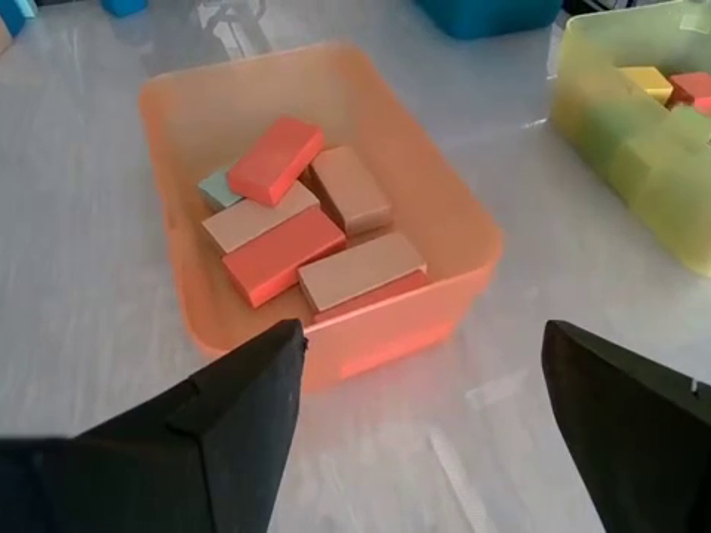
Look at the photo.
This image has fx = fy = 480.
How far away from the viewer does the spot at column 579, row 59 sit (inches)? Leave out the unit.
11.8
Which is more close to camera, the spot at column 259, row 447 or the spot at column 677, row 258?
spot at column 259, row 447
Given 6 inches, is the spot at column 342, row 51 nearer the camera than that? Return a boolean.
False
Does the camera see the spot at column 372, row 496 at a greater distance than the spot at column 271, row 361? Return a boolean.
True
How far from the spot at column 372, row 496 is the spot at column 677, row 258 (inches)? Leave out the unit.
8.5
